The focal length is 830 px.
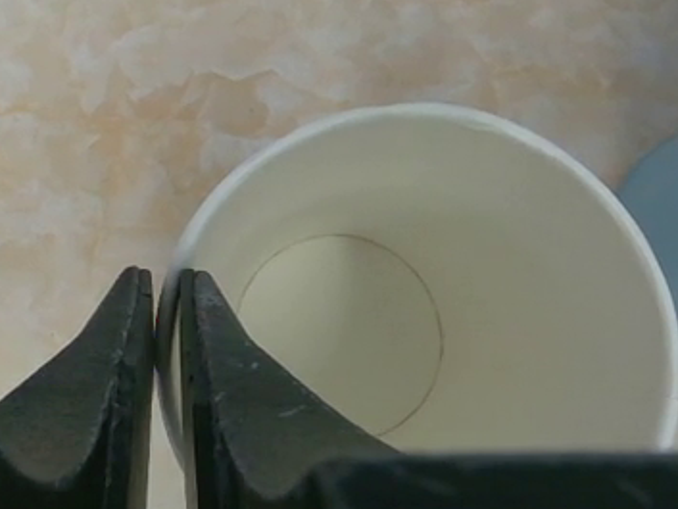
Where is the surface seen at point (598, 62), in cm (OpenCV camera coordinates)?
(10.3, -7.9, 36.0)

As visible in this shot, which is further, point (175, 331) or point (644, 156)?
point (644, 156)

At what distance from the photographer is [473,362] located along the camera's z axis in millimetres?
197

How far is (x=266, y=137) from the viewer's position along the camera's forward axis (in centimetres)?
34.7

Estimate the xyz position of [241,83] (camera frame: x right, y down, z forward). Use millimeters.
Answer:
(-42, -72, 346)

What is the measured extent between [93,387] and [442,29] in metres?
0.296

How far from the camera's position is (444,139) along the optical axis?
163mm

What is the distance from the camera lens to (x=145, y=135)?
341 millimetres

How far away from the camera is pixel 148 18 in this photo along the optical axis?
345 millimetres

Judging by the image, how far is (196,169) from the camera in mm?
342

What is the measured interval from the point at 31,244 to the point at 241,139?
9.9 centimetres

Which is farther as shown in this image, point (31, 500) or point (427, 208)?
point (427, 208)

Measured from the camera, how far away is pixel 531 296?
18.2 cm

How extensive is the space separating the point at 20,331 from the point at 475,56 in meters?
0.220

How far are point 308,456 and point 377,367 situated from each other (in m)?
0.137

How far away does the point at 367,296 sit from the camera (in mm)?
212

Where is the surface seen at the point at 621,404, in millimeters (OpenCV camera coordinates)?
(48, 26, 162)

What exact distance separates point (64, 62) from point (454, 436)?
0.777ft

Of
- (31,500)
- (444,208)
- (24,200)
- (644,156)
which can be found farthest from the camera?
(644,156)

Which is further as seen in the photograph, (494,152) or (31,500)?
(494,152)

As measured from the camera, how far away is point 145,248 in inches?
13.26

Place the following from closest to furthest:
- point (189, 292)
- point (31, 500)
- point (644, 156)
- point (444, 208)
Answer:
1. point (31, 500)
2. point (189, 292)
3. point (444, 208)
4. point (644, 156)

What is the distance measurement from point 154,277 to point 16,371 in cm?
6.9
